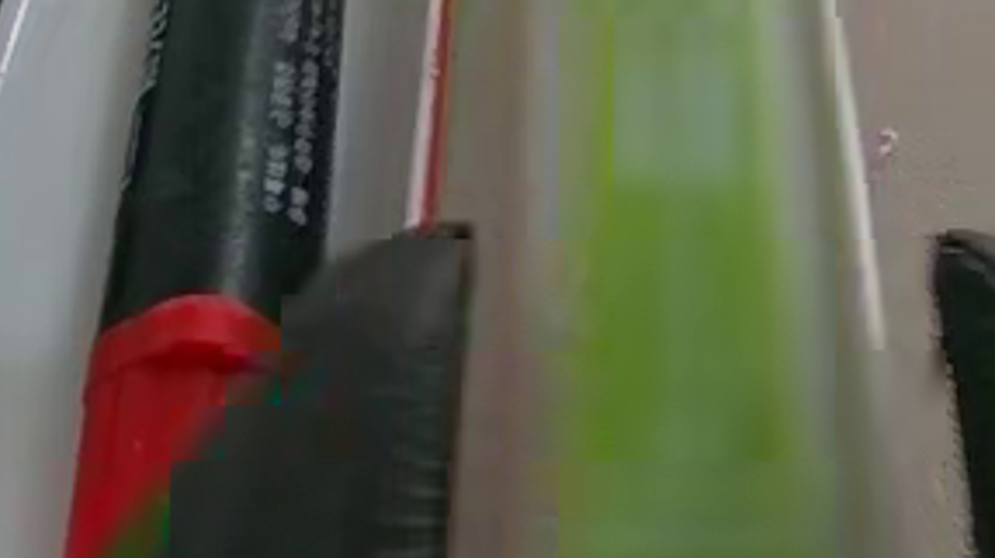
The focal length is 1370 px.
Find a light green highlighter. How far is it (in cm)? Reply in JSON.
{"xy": [677, 147], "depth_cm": 11.8}
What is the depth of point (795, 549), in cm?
9.4
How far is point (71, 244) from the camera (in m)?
0.129
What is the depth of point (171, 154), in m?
0.117
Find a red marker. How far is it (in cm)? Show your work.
Pixel: (244, 8)
Endpoints: (131, 142), (329, 177)
Size in pixels = sqrt((329 - 131)^2 + (177 - 142)^2) = 201 px
Actual size ≈ 1.7 cm
Distance = focal length * actual size / size in pixels = 1370 * 1.7 / 201 = 11.6 cm
